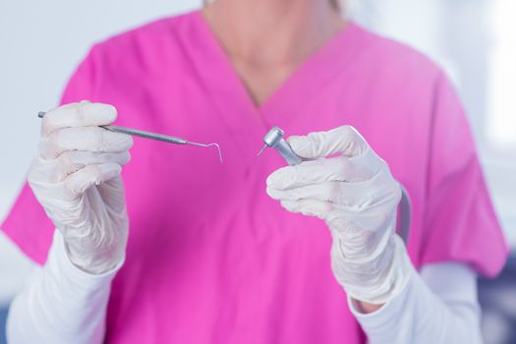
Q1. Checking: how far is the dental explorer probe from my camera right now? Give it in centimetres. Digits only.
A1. 78.9

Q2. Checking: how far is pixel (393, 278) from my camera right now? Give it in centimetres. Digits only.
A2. 89.6

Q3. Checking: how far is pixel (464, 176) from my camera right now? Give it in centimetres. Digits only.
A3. 102.4

